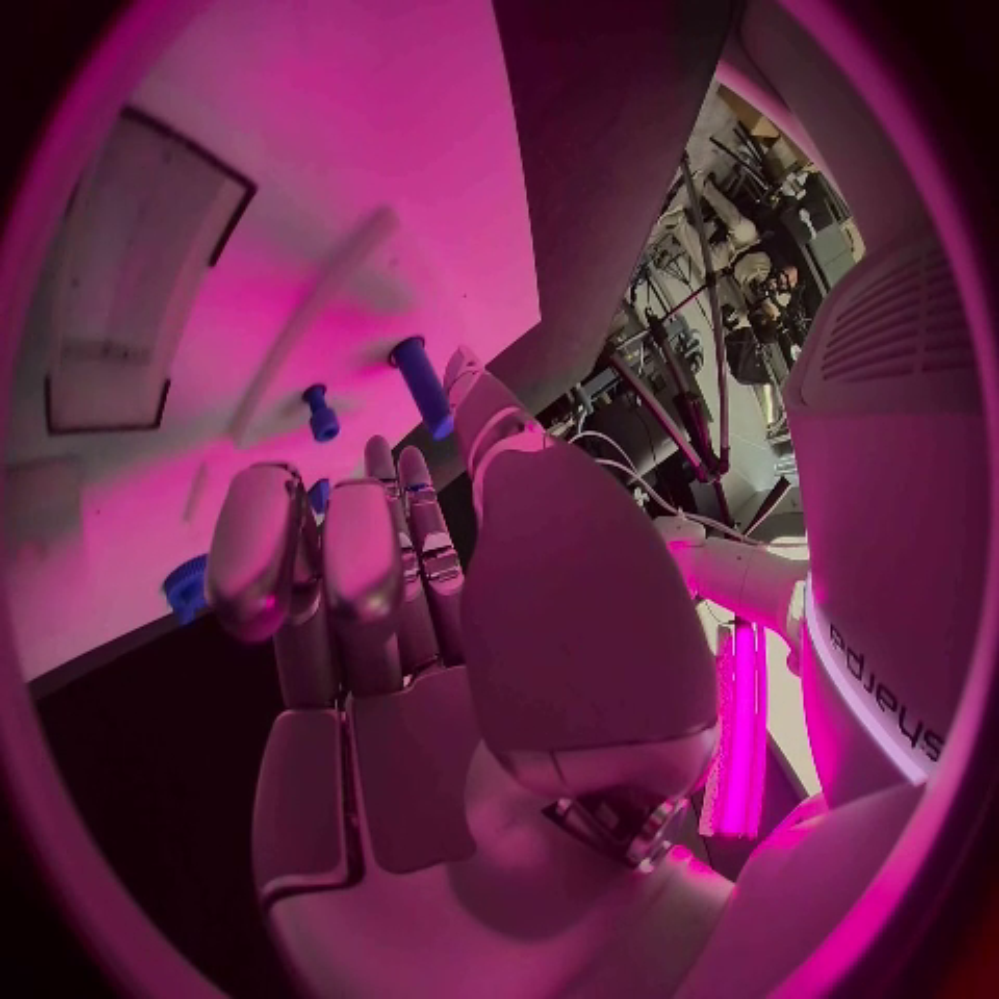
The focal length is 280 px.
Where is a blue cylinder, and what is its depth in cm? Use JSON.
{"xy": [411, 359], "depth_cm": 13.3}
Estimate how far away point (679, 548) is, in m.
0.42
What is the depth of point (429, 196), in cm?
7.7
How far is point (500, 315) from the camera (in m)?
0.18
